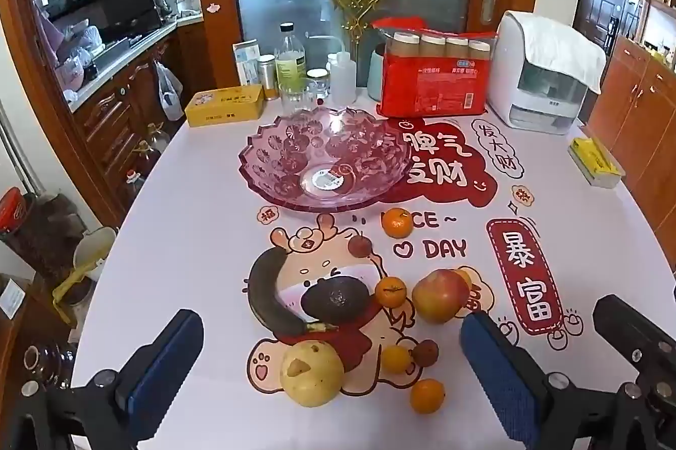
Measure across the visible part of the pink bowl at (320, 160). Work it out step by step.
Actual size: about 26.9 cm
Edges: (241, 162), (410, 156)
Size in pixels = sqrt((410 - 241)^2 + (162 - 156)^2) = 169 px
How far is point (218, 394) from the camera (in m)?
0.311
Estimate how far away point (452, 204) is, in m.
0.498
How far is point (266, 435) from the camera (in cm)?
28.3
